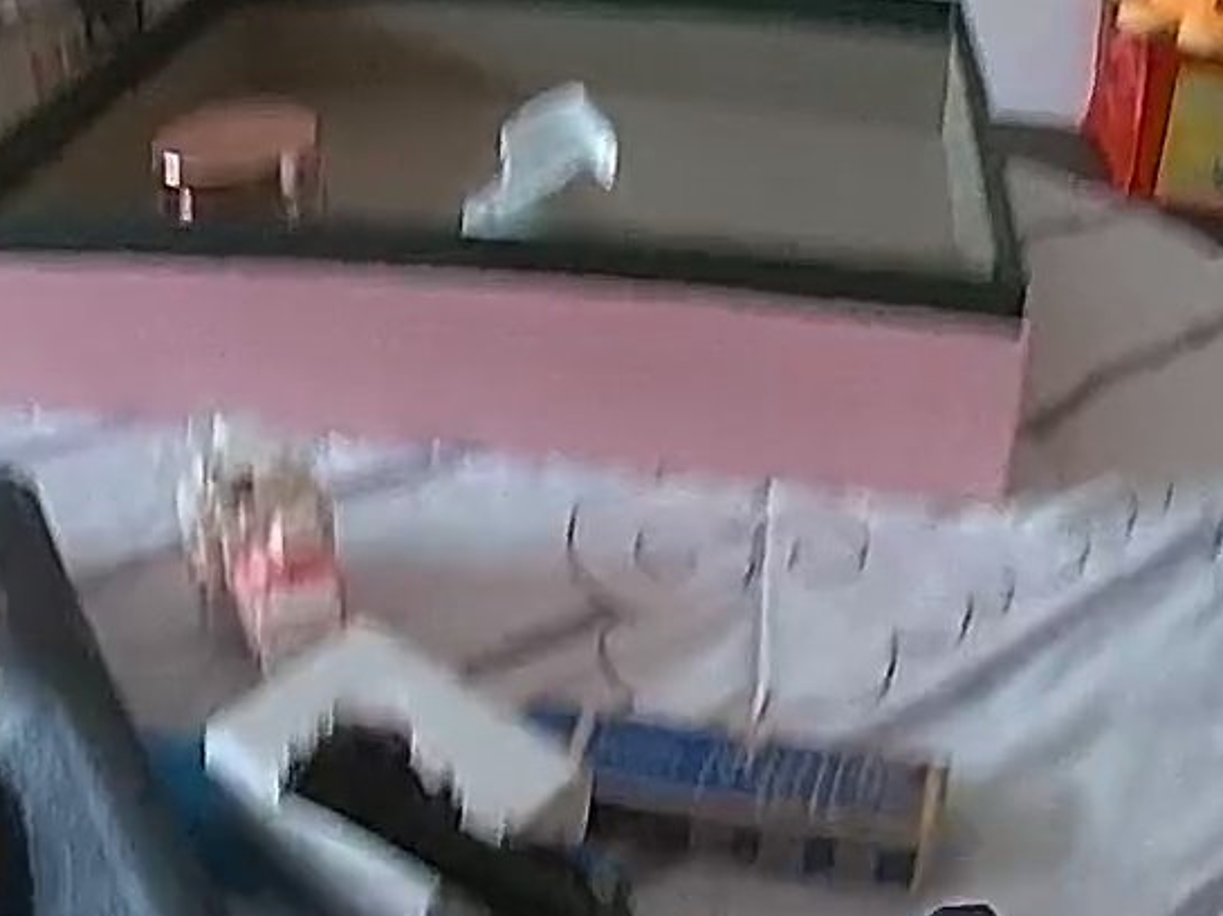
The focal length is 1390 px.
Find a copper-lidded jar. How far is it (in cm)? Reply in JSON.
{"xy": [232, 149], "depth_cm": 34.9}
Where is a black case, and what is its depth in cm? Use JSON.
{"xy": [61, 800], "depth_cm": 21.7}
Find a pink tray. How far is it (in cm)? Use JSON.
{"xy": [476, 362], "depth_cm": 31.3}
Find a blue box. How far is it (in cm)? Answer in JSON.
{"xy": [755, 793], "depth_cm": 22.5}
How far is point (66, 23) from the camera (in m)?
1.208
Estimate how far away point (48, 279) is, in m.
0.330
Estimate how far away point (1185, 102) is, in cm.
104.5
